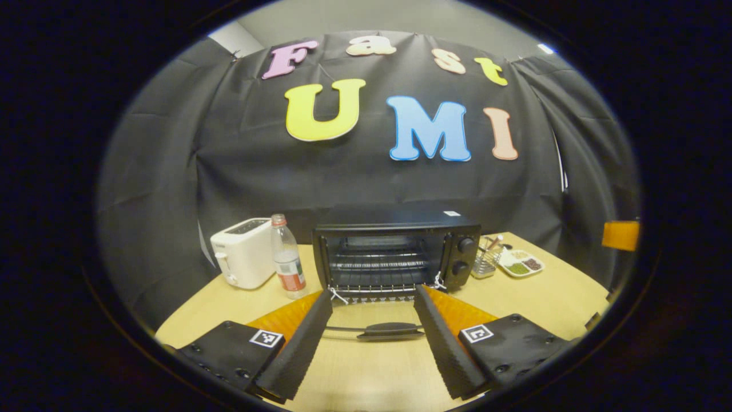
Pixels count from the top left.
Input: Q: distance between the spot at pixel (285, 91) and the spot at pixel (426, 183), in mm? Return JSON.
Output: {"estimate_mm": 790}
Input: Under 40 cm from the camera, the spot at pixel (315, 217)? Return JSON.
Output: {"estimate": false}
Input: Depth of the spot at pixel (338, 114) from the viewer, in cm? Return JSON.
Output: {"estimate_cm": 63.7}
